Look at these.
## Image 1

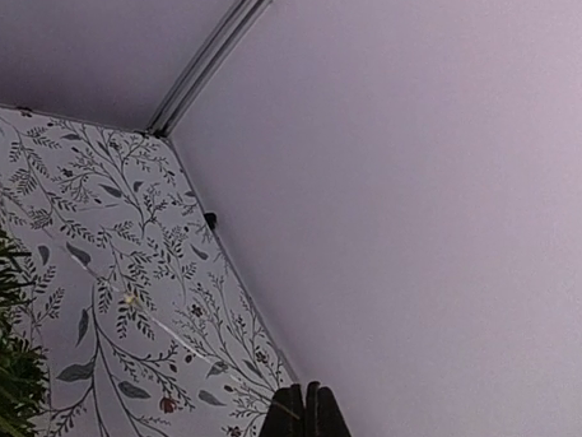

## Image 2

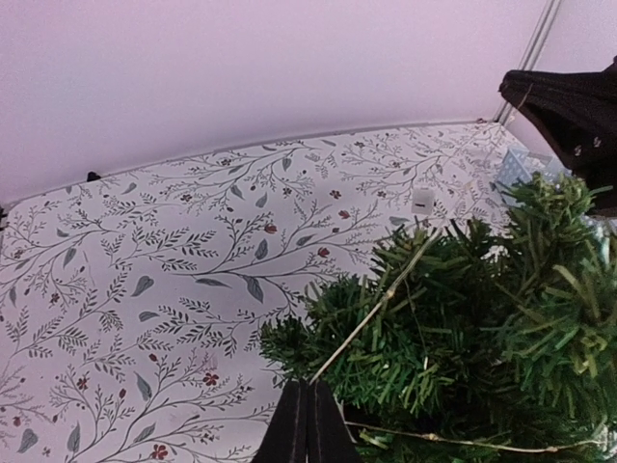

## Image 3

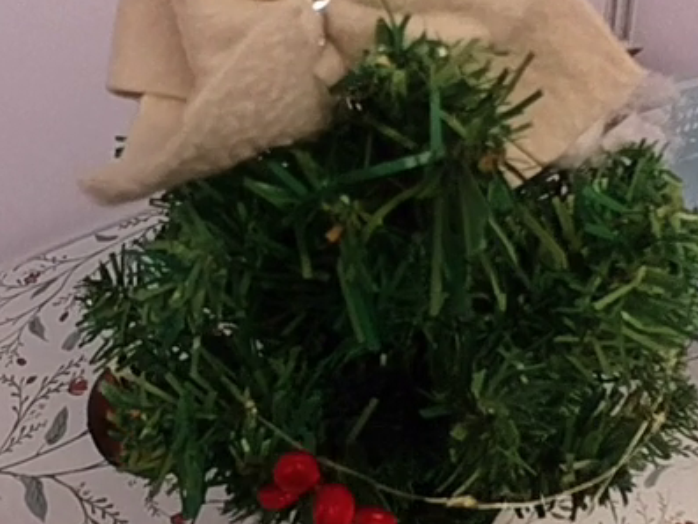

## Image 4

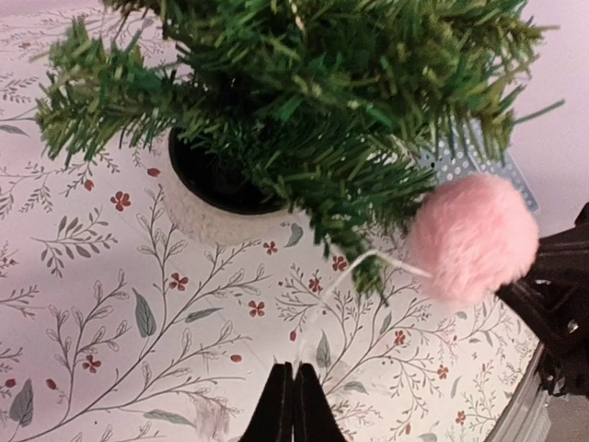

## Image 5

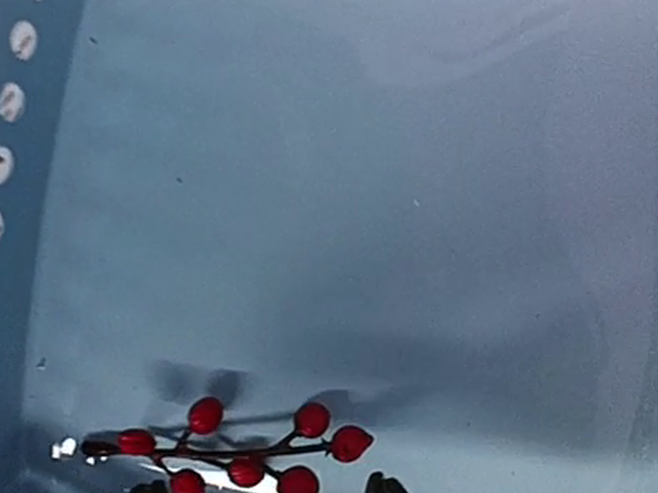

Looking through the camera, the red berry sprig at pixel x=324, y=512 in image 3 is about 8.7 cm away.
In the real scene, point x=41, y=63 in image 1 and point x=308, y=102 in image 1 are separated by 36.9 cm, point to point.
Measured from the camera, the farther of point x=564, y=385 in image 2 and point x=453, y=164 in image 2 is point x=453, y=164 in image 2.
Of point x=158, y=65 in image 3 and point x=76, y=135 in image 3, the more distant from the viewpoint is point x=76, y=135 in image 3.
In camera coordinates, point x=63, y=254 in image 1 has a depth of 39.6 cm.
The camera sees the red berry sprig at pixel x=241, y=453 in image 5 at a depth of 13.0 cm.
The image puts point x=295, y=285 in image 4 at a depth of 25.7 cm.
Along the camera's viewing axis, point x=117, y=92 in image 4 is 9.1 cm out.
